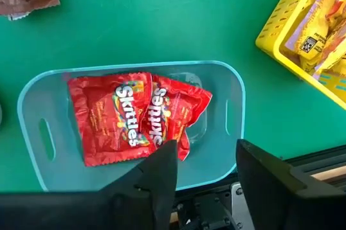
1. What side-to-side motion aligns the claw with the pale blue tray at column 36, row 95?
Left: 112 millimetres.
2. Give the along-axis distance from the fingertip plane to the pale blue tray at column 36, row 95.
Approx. 37 millimetres.
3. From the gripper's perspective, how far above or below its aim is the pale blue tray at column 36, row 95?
Up: 19 millimetres.
